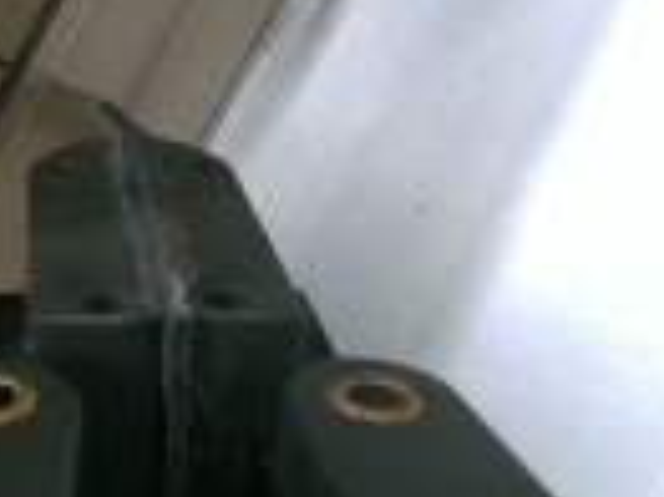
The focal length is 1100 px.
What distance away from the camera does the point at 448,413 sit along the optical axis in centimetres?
6.5

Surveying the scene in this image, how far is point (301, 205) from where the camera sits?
0.111m

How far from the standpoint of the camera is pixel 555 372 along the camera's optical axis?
99mm

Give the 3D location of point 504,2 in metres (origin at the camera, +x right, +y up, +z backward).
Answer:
(0.015, 0.023, -0.111)

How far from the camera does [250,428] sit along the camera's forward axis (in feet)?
0.225

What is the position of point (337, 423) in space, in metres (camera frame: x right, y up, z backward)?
(0.000, -0.010, -0.062)

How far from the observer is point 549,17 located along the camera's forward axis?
0.109 meters

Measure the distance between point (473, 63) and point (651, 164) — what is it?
19 mm

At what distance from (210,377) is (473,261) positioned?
0.043 m

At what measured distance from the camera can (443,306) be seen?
10.4 centimetres

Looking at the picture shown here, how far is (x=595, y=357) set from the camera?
0.099m

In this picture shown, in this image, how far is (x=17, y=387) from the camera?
0.061 meters

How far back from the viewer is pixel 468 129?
108mm

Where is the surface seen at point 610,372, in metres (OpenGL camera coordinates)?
(0.022, -0.010, -0.098)
